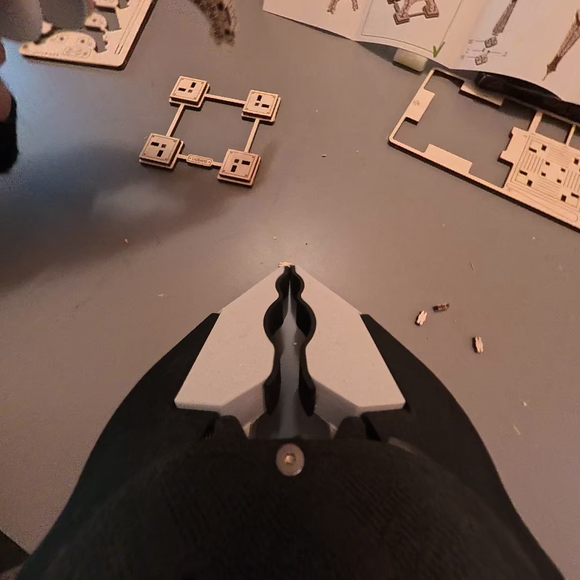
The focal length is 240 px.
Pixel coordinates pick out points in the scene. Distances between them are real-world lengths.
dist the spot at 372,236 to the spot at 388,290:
3.8 centimeters
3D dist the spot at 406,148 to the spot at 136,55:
23.8 centimeters
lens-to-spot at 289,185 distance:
17.4 centimeters
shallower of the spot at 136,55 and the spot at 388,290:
the spot at 388,290
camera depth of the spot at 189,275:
15.5 centimeters
